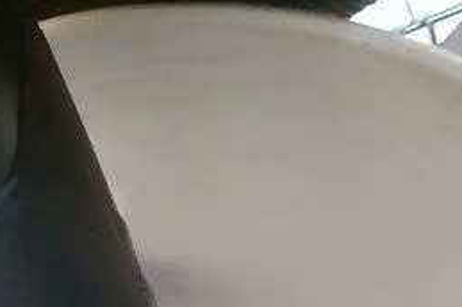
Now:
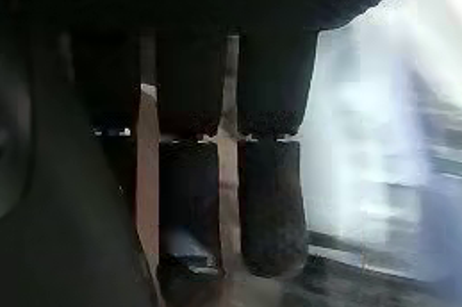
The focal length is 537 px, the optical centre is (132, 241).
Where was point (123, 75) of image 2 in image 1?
moved
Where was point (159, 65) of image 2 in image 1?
moved
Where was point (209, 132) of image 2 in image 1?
moved
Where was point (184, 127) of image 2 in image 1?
moved
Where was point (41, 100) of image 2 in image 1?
on the gripper
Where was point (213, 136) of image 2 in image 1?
moved
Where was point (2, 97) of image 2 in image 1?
on the gripper
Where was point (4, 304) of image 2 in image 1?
on the gripper
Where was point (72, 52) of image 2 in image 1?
moved
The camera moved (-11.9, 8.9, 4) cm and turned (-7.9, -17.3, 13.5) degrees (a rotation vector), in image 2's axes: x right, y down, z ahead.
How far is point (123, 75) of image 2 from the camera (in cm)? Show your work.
In image 1: it moved, so can't triangulate
Depth by eye ≈ 11.9 cm
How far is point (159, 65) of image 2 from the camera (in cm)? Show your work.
In image 1: it moved, so can't triangulate
Depth by eye ≈ 11.5 cm
